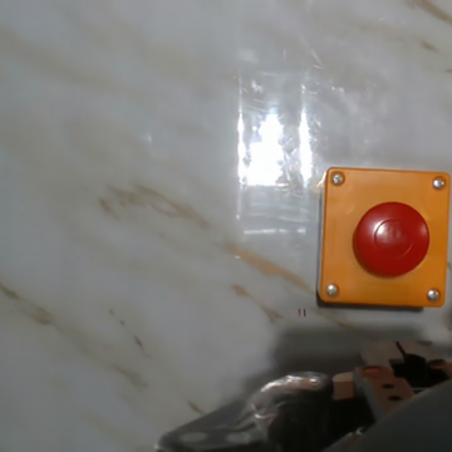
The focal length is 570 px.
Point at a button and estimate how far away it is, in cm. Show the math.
Position in the image: (389, 237)
Edge pixels: (353, 239), (428, 239)
Apparent size = 428 - 353 = 75 px
Actual size ≈ 4.1 cm
Distance = focal length * actual size / apparent size = 570 * 4.1 / 75 = 31.2 cm
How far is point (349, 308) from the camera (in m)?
0.392
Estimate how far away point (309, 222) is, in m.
0.392
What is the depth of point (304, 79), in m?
0.392
